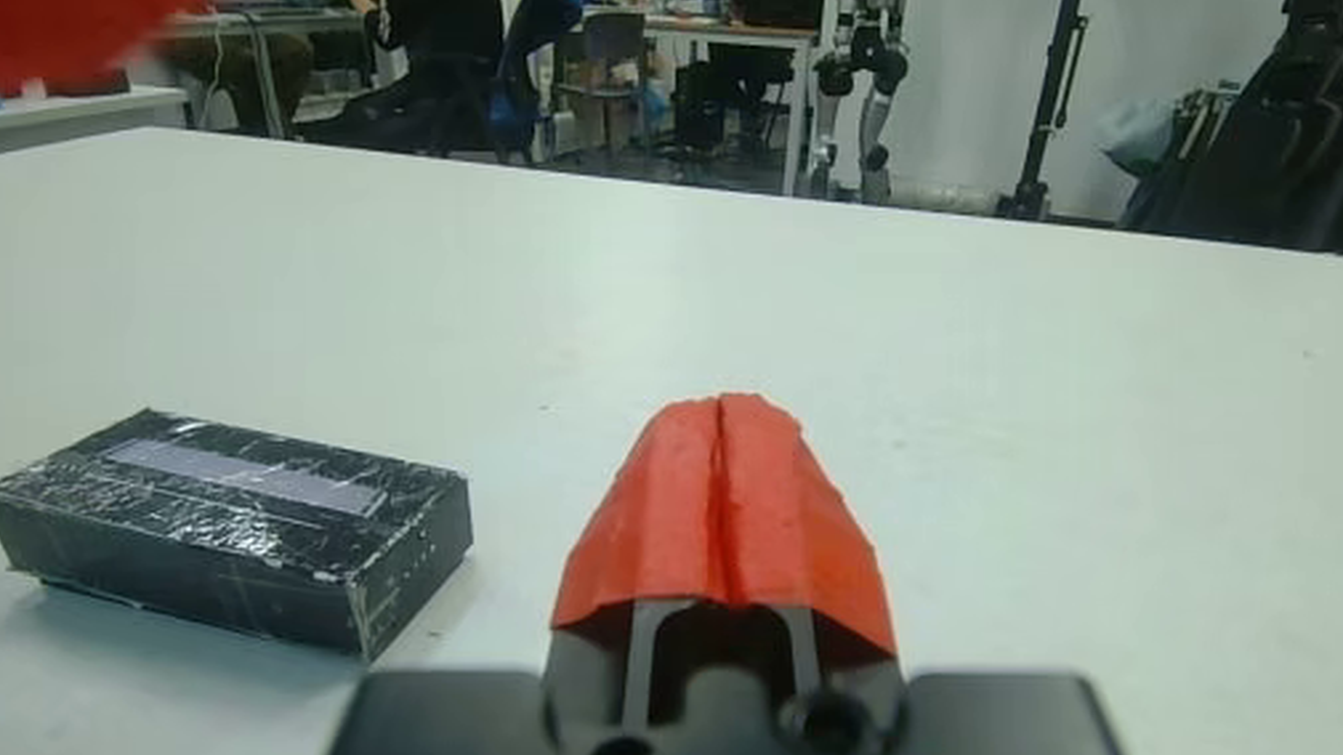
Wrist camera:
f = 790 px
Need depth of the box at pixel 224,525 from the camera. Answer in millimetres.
Its depth is about 202 mm.

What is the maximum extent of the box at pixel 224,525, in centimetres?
12 cm, roughly.

